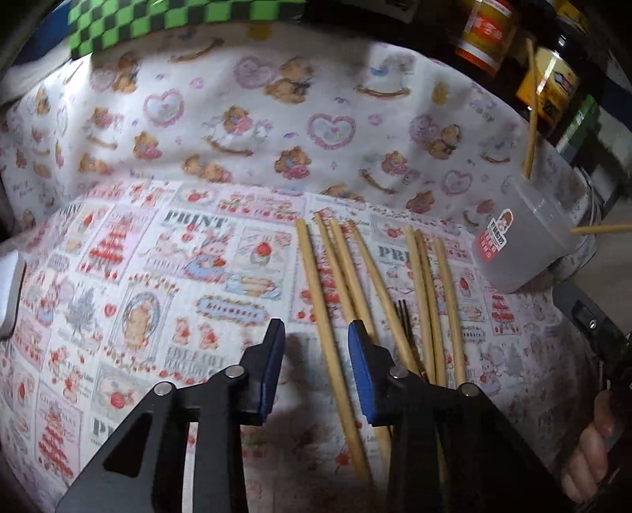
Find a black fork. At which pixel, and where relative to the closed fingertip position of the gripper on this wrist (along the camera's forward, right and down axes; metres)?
[405,320], offset (0.023, 0.062, 0.004)

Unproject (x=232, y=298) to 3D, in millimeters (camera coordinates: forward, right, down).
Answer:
(142, -50, 22)

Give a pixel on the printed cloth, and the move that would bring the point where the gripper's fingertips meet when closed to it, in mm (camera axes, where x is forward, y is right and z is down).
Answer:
[158,276], offset (7, -104, -26)

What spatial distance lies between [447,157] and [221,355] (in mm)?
228

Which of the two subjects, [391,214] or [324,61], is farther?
[391,214]

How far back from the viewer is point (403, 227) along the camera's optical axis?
0.697ft

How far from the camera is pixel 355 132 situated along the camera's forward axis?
0.164m

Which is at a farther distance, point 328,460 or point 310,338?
point 310,338

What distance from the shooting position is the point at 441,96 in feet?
0.421

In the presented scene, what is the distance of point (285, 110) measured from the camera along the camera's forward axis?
0.489 ft

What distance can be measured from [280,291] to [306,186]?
0.341 feet

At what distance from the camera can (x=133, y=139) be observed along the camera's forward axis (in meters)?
0.144

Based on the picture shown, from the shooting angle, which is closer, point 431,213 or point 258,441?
point 258,441

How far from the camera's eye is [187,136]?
0.155m

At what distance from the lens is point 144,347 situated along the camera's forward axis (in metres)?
0.110

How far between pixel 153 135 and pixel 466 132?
0.259m

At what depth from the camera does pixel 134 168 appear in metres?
0.169

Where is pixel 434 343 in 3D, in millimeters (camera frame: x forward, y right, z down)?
(148, 84, 56)

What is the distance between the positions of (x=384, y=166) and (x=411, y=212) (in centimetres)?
6.5
